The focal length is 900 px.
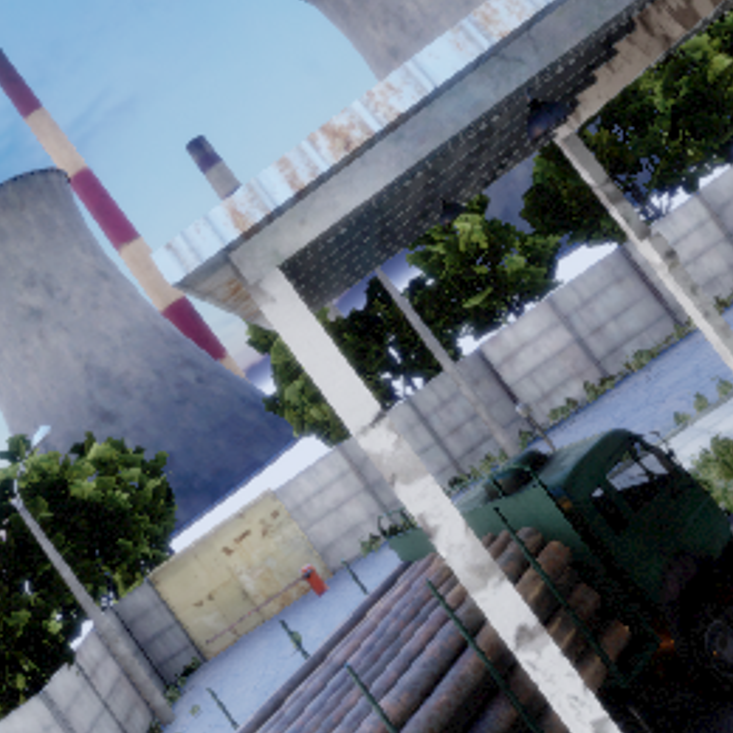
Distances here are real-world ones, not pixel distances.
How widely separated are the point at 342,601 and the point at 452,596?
18.8 meters

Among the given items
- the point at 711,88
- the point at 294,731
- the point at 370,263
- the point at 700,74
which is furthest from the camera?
the point at 700,74

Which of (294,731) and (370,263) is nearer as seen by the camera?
(294,731)

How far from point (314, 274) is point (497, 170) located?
18.5ft

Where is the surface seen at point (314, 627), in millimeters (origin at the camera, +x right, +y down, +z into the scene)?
(-1864, 8274, 28742)

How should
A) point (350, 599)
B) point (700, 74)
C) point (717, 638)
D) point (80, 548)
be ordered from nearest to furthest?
point (717, 638) < point (350, 599) < point (80, 548) < point (700, 74)

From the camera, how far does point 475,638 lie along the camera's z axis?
35.1 ft

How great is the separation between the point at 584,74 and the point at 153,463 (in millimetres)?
36838

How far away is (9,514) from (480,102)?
97.4 feet

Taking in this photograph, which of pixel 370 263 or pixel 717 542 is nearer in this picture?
pixel 717 542

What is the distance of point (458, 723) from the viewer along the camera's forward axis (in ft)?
33.4

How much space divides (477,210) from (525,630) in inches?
1231

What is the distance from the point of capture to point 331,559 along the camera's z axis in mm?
33528

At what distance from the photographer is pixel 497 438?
108 feet

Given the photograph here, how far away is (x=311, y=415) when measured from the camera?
41529 mm

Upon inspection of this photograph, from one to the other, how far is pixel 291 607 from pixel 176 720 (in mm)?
6087

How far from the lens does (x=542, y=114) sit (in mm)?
10070

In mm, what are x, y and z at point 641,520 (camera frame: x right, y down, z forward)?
(3531, 2075, 13053)

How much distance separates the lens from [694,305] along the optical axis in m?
20.4

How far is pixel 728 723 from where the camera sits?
1272 cm

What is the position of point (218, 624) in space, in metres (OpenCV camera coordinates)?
(-5.73, 9.68, 33.33)

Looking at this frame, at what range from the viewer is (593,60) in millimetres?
14822

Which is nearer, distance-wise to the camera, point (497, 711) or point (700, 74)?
point (497, 711)
